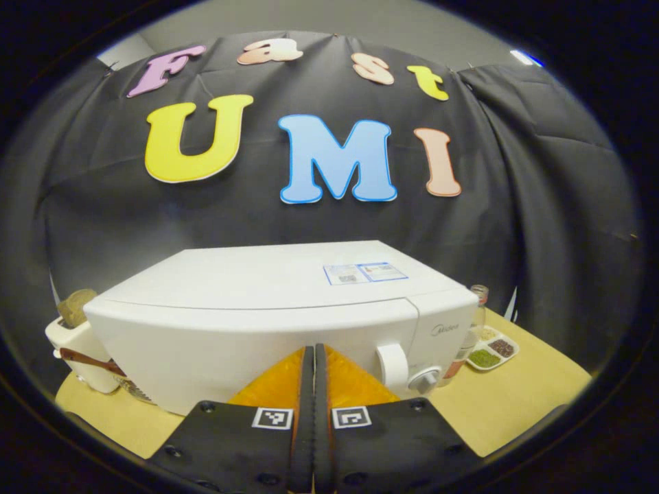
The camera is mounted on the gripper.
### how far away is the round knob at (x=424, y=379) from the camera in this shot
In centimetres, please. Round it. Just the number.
20

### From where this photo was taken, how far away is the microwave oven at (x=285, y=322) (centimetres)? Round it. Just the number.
15

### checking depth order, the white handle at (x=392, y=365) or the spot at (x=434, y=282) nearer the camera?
white handle at (x=392, y=365)

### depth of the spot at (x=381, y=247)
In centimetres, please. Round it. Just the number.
39

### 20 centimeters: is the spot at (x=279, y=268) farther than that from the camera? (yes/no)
yes

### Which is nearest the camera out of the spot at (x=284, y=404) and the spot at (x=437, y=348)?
spot at (x=284, y=404)

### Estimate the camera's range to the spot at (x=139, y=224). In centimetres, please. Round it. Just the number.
45

